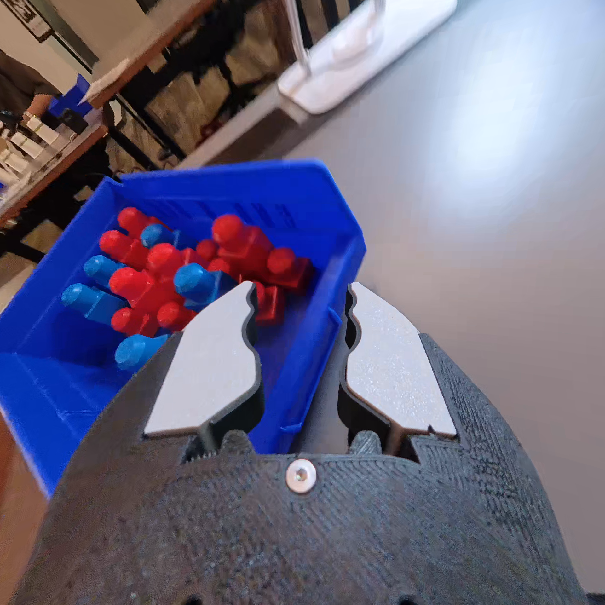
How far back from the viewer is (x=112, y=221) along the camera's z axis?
29.6cm

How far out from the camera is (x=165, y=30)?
3.502 feet

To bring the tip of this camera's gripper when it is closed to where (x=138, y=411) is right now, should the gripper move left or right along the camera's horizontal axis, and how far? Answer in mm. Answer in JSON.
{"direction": "left", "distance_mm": 42}

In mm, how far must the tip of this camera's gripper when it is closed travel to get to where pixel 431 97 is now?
286

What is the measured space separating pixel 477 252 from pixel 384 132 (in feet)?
0.599

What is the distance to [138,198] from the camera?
286 mm

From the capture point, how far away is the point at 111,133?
142.5cm

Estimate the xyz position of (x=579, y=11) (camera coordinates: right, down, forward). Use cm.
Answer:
(26.2, -27.5, 24.0)

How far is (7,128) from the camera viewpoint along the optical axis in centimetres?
141.6

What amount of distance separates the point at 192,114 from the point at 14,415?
332.2cm

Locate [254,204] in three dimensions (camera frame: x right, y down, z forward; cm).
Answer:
(-3.9, -7.9, 20.4)

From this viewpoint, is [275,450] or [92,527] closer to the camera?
[92,527]

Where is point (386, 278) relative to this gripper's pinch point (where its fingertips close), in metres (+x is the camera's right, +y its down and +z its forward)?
(0.071, -0.012, 0.068)

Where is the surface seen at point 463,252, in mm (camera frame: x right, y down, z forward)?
(124, -39, 196)

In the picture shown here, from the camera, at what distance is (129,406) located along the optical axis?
0.067 m

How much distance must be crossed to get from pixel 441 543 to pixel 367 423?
0.093 feet

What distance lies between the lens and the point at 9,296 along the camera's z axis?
464mm

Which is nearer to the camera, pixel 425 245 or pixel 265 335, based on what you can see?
pixel 425 245

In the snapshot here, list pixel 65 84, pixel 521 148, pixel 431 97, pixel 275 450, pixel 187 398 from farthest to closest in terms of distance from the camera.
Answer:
pixel 65 84
pixel 431 97
pixel 521 148
pixel 275 450
pixel 187 398

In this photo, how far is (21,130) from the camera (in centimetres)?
143.5

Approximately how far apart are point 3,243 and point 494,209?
2228 millimetres

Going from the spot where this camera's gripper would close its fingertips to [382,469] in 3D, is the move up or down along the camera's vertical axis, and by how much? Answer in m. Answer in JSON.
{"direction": "down", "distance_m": 0.042}

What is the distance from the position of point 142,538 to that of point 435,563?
0.047 metres

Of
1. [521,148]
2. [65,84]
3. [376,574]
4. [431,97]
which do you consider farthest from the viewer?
[65,84]

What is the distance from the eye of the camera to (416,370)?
7.8 cm

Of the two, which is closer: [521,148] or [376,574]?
[376,574]

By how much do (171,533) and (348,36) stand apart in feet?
1.861
